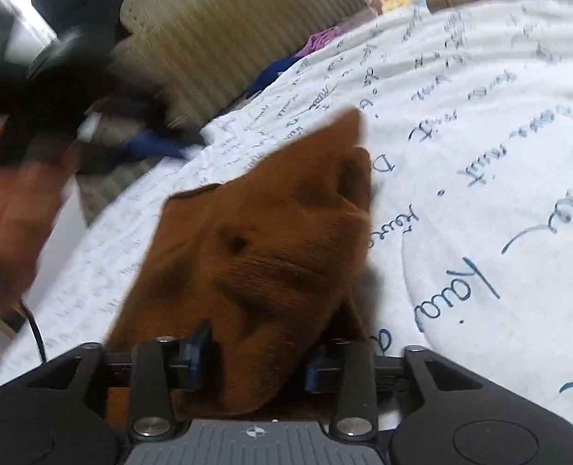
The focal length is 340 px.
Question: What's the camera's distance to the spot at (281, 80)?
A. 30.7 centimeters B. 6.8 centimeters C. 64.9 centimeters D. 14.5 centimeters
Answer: C.

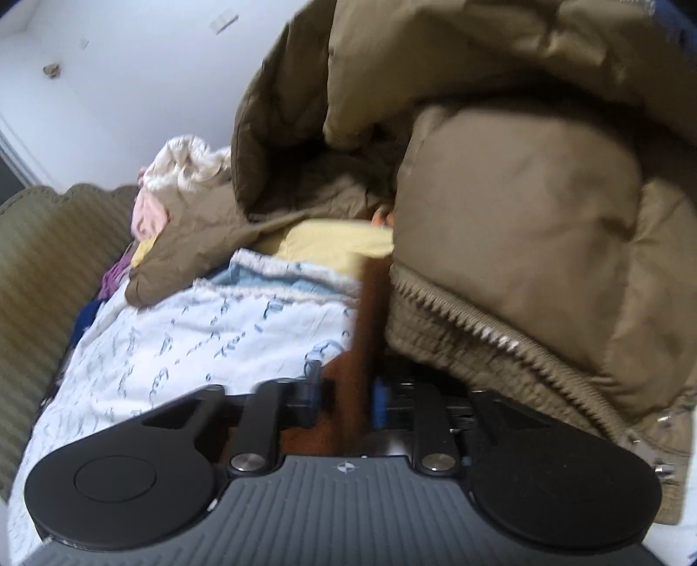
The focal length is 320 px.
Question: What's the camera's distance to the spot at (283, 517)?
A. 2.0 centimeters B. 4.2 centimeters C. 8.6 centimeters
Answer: B.

